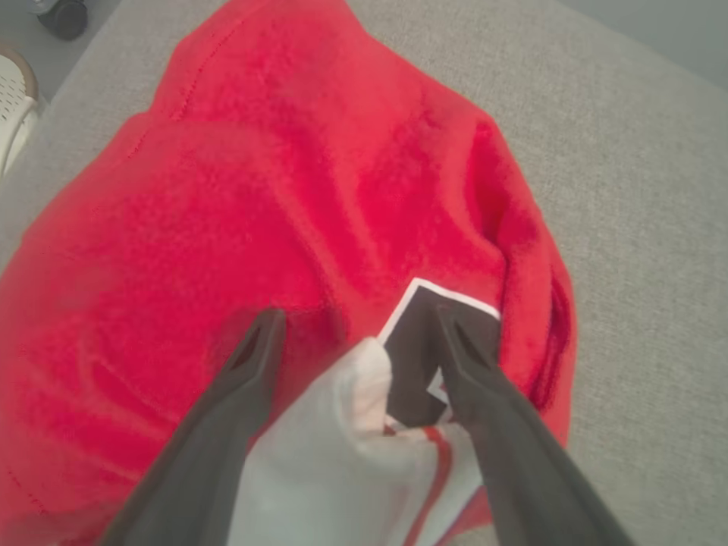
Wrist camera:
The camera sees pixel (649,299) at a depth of 16.4 cm.
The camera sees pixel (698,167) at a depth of 20.1 cm.
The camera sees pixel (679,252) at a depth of 17.7 cm.
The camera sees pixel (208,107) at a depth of 13.1 cm.
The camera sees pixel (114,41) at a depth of 16.3 cm.
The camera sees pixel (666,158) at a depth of 19.8 cm.
